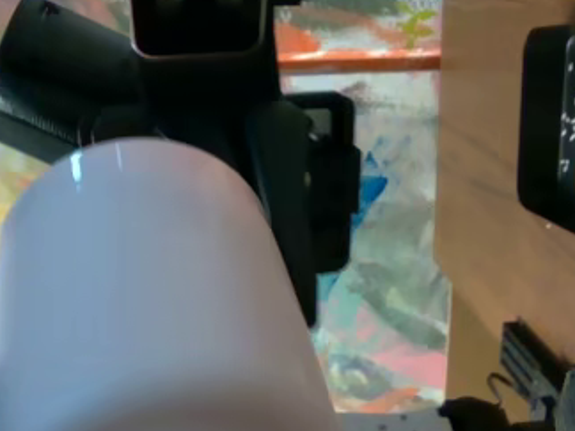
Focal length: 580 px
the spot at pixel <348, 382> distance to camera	1.182 m
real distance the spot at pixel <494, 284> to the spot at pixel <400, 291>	0.319 m
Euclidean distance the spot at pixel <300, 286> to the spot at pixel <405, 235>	0.979 m
